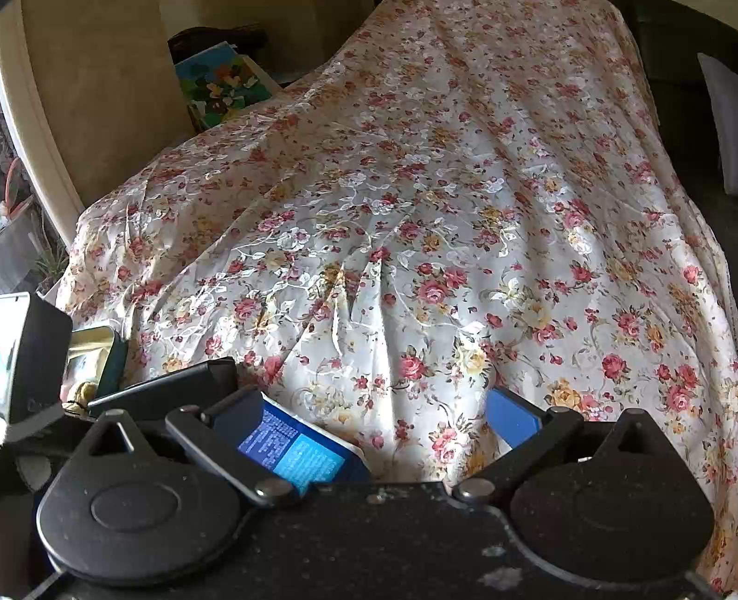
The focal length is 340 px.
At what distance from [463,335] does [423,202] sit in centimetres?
20.7

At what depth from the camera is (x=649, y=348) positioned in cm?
23.5

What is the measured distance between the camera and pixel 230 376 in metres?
0.30

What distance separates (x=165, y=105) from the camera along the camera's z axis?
599 millimetres

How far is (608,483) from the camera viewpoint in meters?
0.05

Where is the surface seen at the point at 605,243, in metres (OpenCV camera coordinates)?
(0.264, -0.064, 0.320)

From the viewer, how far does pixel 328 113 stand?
578 mm

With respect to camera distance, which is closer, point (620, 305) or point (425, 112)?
point (620, 305)

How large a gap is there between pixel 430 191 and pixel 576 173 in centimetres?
21.3

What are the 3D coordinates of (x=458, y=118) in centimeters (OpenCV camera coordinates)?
(15.9, -32.7, 54.6)

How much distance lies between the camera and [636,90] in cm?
46.2

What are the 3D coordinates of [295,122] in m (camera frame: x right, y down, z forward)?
(-0.131, -0.311, 0.543)

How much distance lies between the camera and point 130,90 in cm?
50.5

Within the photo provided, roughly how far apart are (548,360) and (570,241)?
0.16 m

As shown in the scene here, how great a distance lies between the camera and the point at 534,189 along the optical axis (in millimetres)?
407

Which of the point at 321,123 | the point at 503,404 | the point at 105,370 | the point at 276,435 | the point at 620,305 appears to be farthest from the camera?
the point at 321,123

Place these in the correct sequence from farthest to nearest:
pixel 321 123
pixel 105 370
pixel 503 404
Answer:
pixel 321 123 > pixel 105 370 > pixel 503 404

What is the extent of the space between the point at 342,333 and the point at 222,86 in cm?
81.6

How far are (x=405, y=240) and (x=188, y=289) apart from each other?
280 mm

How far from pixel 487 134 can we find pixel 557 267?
30.0cm

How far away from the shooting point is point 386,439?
0.836 ft

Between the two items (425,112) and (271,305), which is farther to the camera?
(425,112)

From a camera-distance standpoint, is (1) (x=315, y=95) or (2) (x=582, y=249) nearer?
(2) (x=582, y=249)
